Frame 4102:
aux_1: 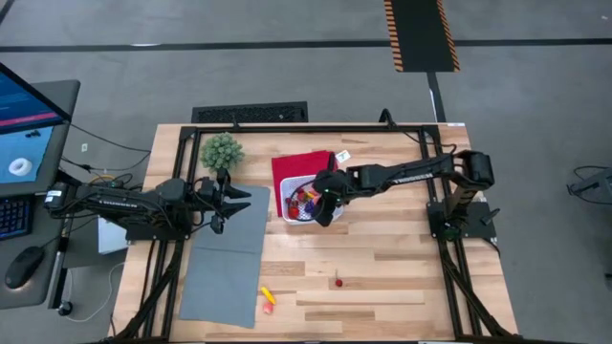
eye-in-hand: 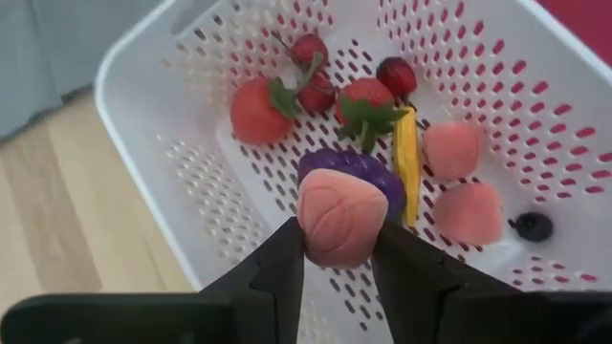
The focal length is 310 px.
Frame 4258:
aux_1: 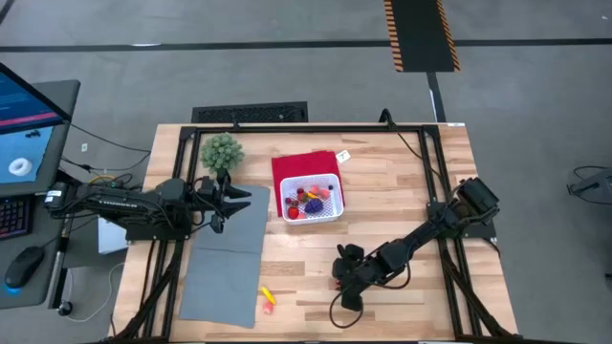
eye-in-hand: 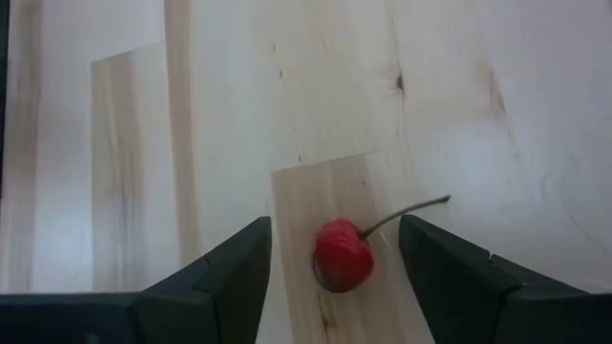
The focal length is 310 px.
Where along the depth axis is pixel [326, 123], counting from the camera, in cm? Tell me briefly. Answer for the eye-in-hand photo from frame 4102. The camera is 19.4 cm from pixel [326, 123].
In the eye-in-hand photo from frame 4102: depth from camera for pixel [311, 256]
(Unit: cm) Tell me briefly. It's about 9.6 cm away.
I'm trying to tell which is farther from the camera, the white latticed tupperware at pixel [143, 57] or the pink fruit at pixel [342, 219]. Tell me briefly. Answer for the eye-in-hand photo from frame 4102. The white latticed tupperware lies farther out.
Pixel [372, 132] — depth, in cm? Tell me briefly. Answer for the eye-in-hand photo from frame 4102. 16.3 cm or so.
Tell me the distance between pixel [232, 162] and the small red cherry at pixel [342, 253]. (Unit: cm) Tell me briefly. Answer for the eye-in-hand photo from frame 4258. It's about 6.0 cm.
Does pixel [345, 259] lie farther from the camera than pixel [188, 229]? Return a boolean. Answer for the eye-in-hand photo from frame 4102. false
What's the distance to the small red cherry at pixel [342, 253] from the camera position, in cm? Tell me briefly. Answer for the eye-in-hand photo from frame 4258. 9.5 cm or so.
